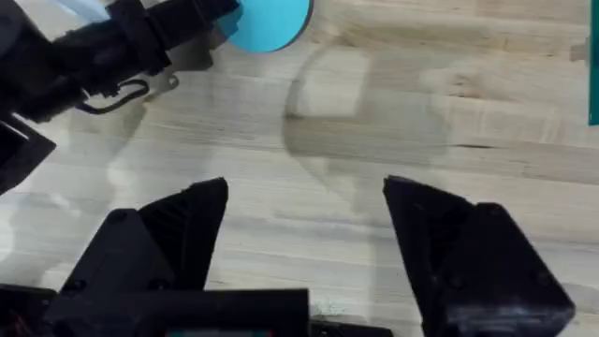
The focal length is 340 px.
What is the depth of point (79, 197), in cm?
46.9
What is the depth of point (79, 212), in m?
0.474
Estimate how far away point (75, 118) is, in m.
0.442
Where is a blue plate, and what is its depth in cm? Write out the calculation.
Location: (267, 21)
Endpoints: (238, 26), (305, 26)
Apparent size = 305 - 238 = 67 px
True size ≈ 7.7 cm
Distance = focal length × true size / apparent size = 340 × 7.7 / 67 = 39.1 cm
